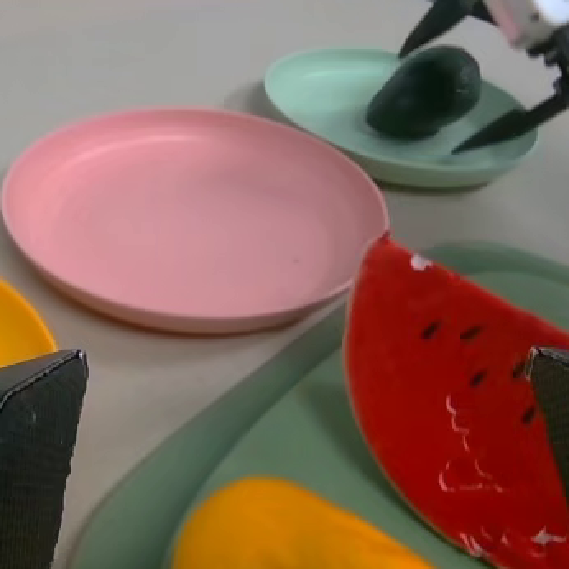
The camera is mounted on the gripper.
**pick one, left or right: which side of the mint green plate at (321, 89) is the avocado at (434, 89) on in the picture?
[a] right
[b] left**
a

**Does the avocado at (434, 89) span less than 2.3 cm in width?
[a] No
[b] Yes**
a

